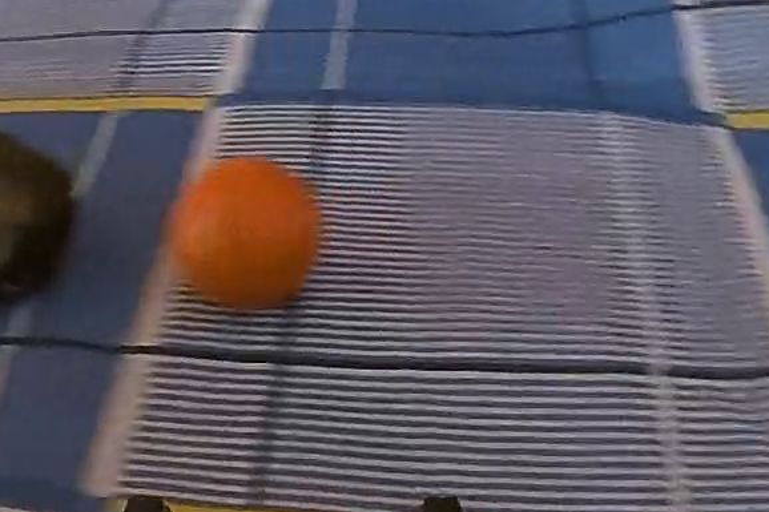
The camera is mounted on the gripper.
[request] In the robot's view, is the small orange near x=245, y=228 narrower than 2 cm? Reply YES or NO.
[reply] NO
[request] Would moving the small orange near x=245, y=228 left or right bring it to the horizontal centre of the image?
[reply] right
